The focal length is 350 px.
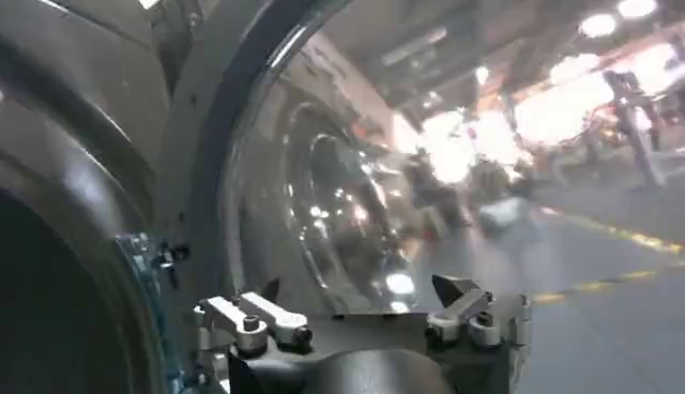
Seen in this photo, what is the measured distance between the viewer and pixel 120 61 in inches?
14.78

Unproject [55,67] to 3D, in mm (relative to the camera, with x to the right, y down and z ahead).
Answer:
(-248, -113, 305)

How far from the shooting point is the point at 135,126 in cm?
35.9

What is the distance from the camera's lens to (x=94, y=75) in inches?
13.31

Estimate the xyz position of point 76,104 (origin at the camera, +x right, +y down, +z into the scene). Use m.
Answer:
(-0.238, -0.084, 0.316)

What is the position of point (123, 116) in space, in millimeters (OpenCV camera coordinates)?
(-217, -81, 351)

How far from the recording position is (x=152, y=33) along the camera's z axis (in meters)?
0.44

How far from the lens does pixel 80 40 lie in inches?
13.37

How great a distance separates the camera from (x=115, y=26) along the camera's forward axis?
0.39 m

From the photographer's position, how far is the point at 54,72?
11.98 inches

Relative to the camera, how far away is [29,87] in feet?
0.95

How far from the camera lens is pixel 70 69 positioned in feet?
1.04
